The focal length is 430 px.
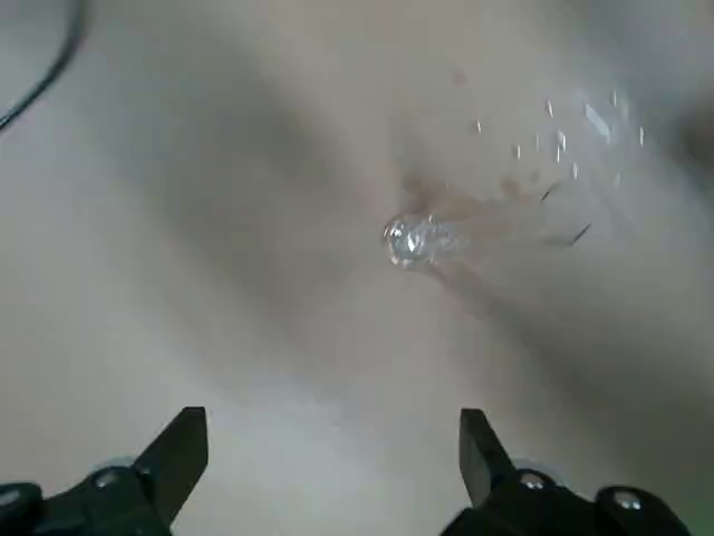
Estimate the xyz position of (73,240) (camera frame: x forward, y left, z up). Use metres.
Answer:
(0.384, 0.256, 0.030)

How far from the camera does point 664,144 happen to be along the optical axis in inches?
20.37

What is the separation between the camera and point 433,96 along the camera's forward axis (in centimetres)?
45.4

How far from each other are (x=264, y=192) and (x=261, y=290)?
95mm

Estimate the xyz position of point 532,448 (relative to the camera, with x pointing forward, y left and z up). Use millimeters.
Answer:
(487, -197, -197)

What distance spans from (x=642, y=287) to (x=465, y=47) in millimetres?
347

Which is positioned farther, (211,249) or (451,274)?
(451,274)

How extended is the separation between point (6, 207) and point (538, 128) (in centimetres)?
52.8

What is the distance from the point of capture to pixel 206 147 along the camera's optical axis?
16.02 inches

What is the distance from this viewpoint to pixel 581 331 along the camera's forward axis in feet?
1.632

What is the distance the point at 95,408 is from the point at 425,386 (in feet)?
1.042

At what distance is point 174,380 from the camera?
405 mm

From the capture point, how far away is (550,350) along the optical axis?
48.9 cm

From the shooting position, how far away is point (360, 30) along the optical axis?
43.6 centimetres

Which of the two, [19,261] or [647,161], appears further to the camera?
[647,161]

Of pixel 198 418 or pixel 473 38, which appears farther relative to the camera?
pixel 473 38

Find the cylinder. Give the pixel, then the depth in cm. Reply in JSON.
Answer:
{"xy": [412, 238], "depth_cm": 45.2}

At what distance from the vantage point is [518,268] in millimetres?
478
